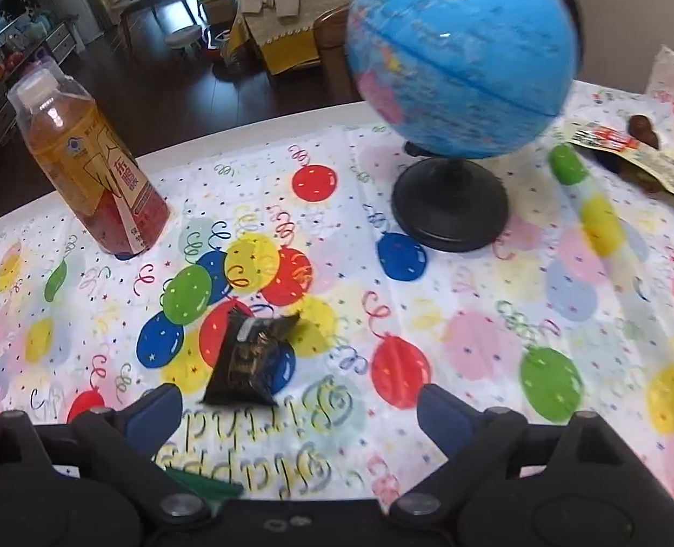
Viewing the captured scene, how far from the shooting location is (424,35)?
15.8cm

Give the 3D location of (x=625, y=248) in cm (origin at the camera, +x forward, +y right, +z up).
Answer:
(24.6, 21.7, 2.2)

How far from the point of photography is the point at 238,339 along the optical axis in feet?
0.793

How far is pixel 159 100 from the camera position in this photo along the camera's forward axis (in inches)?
79.80

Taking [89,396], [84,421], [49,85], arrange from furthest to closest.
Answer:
[89,396] → [49,85] → [84,421]

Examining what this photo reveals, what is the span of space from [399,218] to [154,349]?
212mm

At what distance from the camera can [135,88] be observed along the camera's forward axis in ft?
7.243

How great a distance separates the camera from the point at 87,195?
26.7 centimetres

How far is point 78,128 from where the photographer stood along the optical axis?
23.2cm

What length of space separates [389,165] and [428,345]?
0.566 feet

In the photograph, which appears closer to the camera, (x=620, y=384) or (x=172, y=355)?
(x=620, y=384)

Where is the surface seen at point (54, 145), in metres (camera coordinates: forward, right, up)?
(0.227, -0.199, 0.096)

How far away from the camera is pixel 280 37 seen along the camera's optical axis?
1.522 meters

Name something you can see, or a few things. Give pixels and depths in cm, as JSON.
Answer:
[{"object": "drink bottle", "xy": [88, 165], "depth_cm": 25.1}, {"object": "blue globe", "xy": [462, 62], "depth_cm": 15.8}, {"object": "packet", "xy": [250, 357], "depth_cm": 23.2}, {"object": "tablecloth", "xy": [500, 338], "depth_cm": 24.9}, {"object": "snack wrapper", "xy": [635, 160], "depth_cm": 28.4}]

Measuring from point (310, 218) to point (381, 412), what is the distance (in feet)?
0.545

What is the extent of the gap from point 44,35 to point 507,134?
4.245 metres

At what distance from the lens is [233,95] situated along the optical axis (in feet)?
6.165

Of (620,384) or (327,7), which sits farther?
(327,7)
